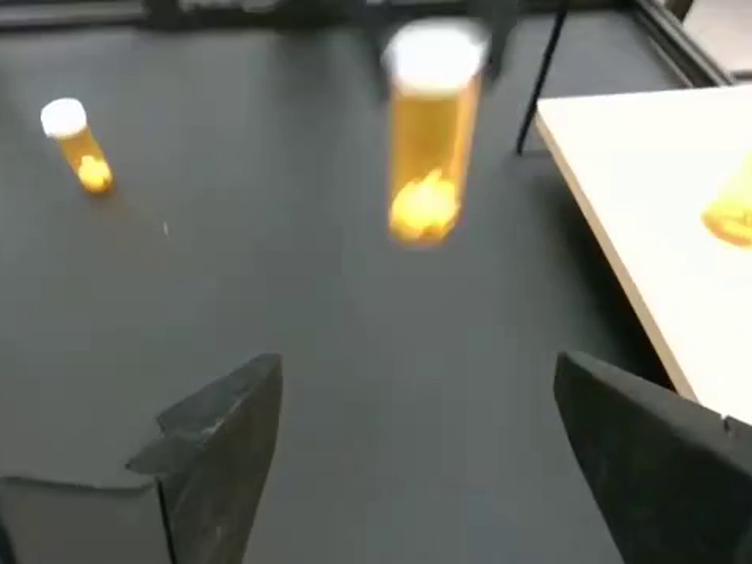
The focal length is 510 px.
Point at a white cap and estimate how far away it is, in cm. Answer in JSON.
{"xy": [61, 116], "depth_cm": 33.8}
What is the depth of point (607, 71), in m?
0.49
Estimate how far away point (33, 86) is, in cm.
45.2
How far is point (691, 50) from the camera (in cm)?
48.6
